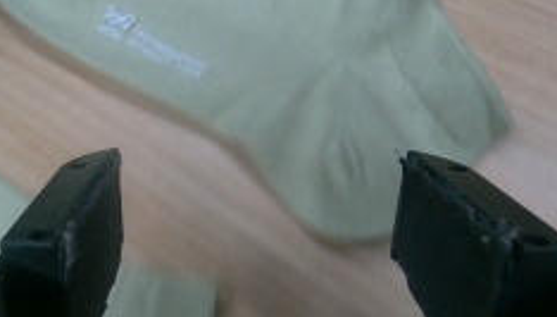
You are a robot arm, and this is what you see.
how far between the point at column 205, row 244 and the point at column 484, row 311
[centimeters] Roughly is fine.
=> Roughly 9 centimetres.
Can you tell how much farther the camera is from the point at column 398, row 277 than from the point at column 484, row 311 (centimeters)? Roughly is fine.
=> Roughly 7 centimetres.
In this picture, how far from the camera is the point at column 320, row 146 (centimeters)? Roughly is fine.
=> Roughly 16 centimetres.
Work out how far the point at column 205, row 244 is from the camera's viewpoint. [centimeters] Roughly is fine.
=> Roughly 15 centimetres.
